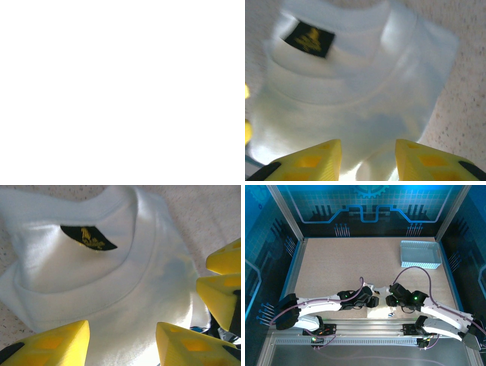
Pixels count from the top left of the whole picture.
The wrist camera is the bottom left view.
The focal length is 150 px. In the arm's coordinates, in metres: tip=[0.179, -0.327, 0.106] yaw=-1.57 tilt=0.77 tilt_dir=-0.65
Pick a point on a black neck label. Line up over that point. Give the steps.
Black neck label: at (88, 237)
Spot straight below the gripper: (97, 318)
Gap right in the image ≈ -0.012 m
Gap up in the image ≈ 0.072 m
Image right, in the arm's axes = (cos(yaw), sin(yaw)) = (cos(-1.57), sin(-1.57)) = (0.001, -1.000)
Image up, in the arm's axes = (-sin(yaw), cos(yaw)) = (1.000, 0.001)
Move = gap right × image right + gap up × image up = -0.012 × (0.001, -1.000) + 0.072 × (1.000, 0.001) = (0.072, 0.012) m
Target = tip + move = (0.179, -0.327) + (0.072, 0.012) = (0.251, -0.315) m
Length of the move = √(0.072² + 0.012²) = 0.073 m
Already lined up (within 0.02 m)? 0.073 ≥ 0.02, so no
